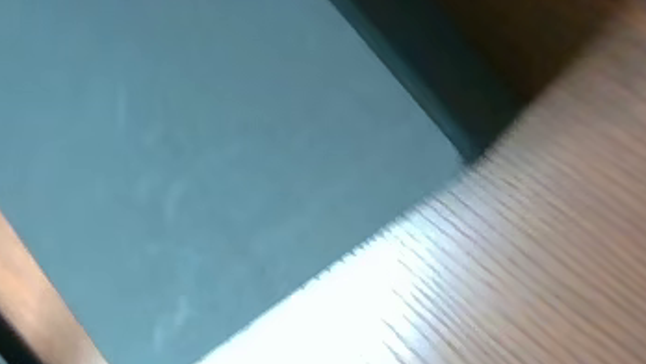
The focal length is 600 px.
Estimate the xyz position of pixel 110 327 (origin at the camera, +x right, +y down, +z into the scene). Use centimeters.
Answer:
(-8.8, 6.1, 23.8)

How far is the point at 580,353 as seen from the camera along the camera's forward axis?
25.4cm

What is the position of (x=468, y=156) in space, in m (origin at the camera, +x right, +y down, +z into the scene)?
(0.037, -0.006, 0.166)

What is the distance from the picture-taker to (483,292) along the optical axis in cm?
26.3

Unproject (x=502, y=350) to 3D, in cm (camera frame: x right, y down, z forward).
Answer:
(7.4, 7.1, 26.6)

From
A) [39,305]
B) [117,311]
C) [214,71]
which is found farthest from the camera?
[39,305]

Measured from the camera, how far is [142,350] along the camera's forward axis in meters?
0.233

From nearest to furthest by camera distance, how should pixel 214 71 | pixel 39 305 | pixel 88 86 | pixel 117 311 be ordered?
pixel 214 71
pixel 88 86
pixel 117 311
pixel 39 305

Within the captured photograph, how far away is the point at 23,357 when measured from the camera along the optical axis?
410mm

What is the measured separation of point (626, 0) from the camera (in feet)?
0.716

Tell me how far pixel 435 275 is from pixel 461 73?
99 mm

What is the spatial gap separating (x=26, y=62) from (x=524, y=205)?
20.1 cm

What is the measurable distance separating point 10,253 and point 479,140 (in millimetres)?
345

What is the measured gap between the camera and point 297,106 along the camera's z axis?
182mm

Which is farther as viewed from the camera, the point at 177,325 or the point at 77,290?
the point at 77,290

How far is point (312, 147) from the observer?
183 mm

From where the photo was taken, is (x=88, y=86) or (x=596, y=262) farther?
(x=596, y=262)

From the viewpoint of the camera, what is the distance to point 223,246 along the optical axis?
0.205 meters

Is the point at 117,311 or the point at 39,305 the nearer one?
the point at 117,311

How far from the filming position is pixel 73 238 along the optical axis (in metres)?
0.236

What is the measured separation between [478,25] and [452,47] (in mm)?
26
